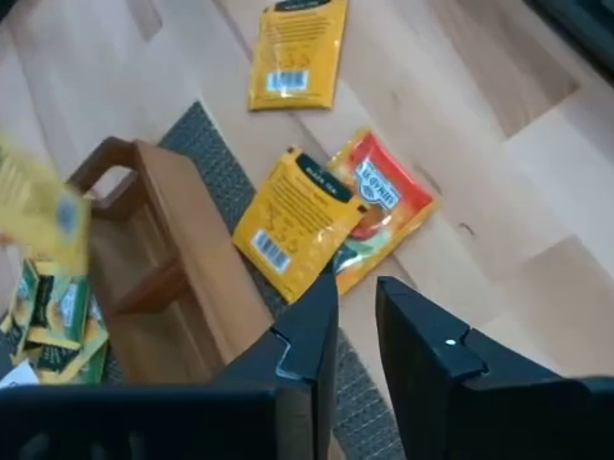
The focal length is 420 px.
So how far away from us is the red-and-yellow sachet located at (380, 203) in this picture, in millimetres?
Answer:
~227mm
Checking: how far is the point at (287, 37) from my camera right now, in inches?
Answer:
~10.8in
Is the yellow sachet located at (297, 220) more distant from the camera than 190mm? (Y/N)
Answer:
Y
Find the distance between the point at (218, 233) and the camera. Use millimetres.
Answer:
~272mm
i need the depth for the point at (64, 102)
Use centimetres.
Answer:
~39.5cm
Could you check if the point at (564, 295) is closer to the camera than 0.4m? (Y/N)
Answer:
Y
